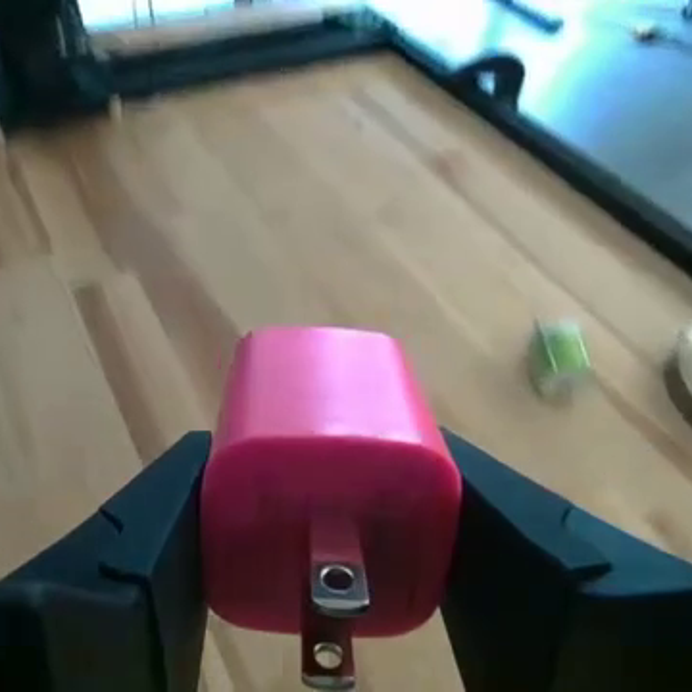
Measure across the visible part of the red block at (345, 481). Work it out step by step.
Real size ≈ 3.4 cm
Edge pixels: (203, 475), (461, 486)
Size in pixels = √((461 − 203)² + (486 − 475)²) = 258 px
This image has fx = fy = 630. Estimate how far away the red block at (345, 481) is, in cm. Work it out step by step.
Distance = focal length × real size ÷ size in pixels = 630 × 3.4 ÷ 258 = 8.3 cm
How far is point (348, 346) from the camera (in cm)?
10.5
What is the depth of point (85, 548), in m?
0.065
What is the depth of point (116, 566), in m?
0.061
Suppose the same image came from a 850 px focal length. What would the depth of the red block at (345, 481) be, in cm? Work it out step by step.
Distance = focal length × real size ÷ size in pixels = 850 × 3.4 ÷ 258 = 11.2 cm
